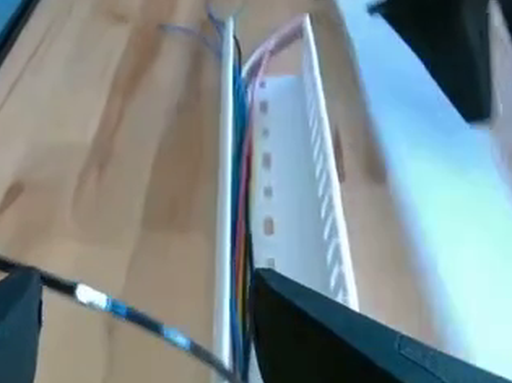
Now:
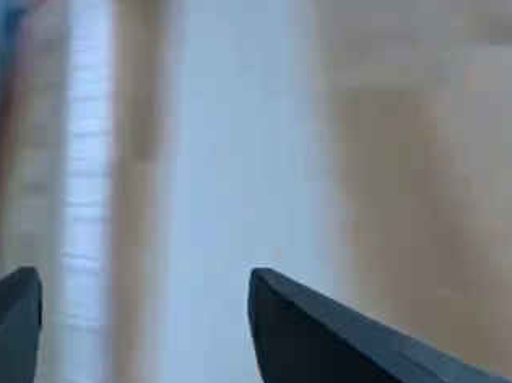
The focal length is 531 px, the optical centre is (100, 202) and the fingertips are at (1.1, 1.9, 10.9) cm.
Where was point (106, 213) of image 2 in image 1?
[338, 206]
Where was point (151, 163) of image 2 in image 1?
[385, 185]
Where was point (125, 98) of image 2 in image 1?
[345, 142]
